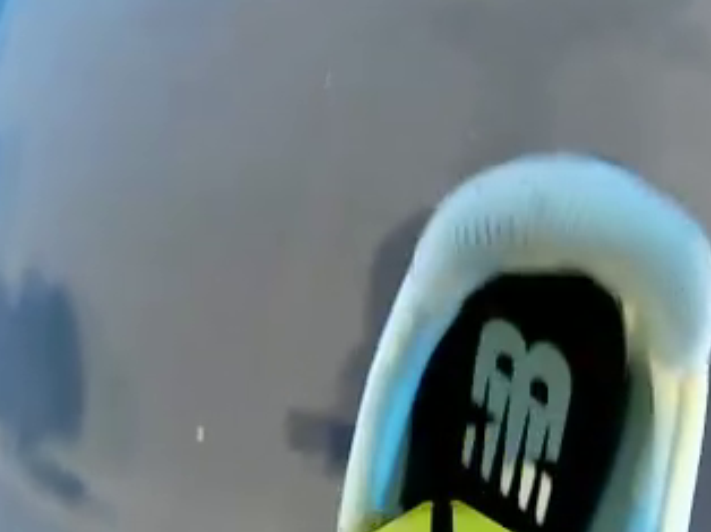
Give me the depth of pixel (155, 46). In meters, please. 0.242 m
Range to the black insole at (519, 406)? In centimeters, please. 12.0 cm
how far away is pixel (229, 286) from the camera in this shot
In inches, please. 8.0 in
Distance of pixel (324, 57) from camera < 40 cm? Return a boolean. true
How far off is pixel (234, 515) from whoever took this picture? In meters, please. 0.193 m
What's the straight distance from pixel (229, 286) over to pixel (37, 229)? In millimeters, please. 165 mm
